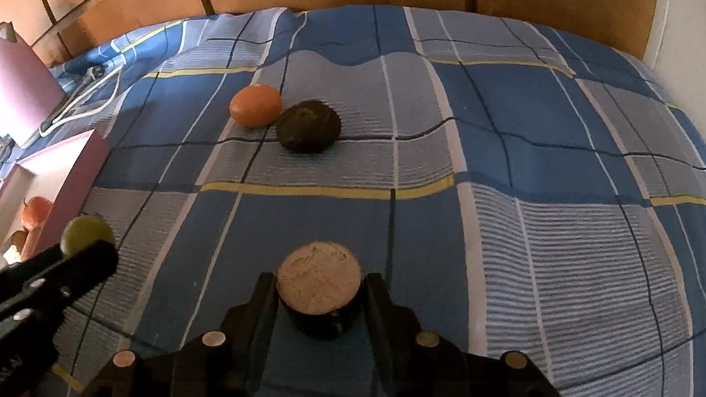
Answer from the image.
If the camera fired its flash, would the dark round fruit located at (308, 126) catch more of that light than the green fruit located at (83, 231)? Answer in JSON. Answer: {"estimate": "no"}
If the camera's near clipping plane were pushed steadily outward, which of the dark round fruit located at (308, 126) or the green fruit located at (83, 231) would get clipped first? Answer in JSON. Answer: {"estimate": "the green fruit"}
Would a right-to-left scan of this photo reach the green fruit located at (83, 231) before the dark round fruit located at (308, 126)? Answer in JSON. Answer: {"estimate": "no"}
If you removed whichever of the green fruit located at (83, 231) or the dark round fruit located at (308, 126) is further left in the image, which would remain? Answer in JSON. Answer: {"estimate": "the dark round fruit"}
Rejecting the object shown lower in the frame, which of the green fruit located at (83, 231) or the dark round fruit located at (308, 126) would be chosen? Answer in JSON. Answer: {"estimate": "the dark round fruit"}
